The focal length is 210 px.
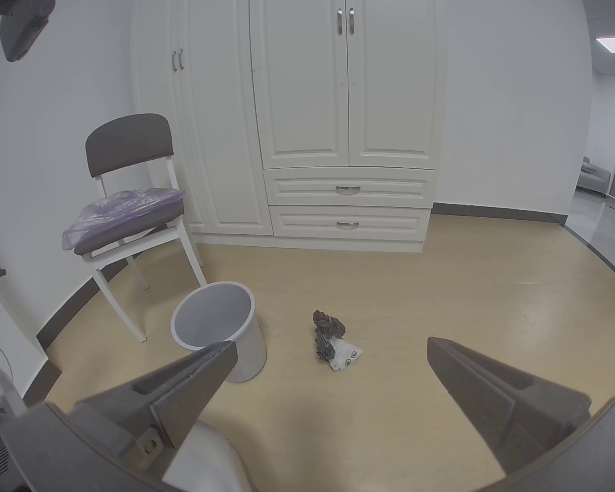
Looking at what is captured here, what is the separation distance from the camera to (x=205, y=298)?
0.582 metres

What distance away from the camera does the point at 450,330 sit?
603 mm

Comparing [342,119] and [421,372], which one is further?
[342,119]

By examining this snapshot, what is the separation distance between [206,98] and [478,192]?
182.0 centimetres

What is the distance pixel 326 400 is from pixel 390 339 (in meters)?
0.283

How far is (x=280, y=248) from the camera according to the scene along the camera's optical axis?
1.177 m

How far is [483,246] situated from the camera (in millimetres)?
986

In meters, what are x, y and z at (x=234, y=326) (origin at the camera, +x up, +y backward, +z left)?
(-0.268, -0.657, 0.246)

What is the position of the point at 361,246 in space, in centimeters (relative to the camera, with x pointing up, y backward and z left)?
(-0.1, -105.6, -27.8)

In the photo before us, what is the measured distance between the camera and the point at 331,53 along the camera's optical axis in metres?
0.612

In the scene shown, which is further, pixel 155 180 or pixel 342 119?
pixel 155 180

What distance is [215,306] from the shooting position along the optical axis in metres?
0.607

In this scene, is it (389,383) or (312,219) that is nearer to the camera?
(389,383)

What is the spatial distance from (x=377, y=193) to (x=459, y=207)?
3.055 feet

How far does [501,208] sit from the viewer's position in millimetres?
1202

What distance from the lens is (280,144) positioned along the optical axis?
2.822 feet

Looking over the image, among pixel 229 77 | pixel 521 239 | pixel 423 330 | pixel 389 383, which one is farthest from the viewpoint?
pixel 521 239

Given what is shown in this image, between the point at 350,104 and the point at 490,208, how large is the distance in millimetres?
1374

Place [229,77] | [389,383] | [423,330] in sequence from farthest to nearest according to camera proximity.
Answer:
[229,77], [423,330], [389,383]

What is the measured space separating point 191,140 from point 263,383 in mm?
1110

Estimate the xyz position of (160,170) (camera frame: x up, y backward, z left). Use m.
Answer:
(0.433, -1.057, 0.882)

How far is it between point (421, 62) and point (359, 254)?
2.984 feet

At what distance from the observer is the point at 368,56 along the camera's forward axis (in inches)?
23.19
